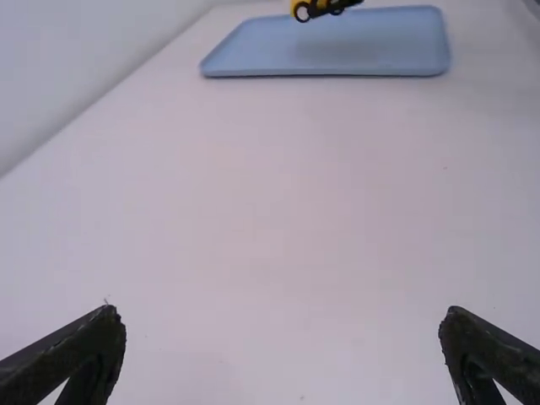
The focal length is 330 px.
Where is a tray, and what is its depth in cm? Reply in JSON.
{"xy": [371, 60], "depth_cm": 48.5}
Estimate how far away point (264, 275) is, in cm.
24.9
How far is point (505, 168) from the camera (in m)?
0.297
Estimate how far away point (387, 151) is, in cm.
33.5
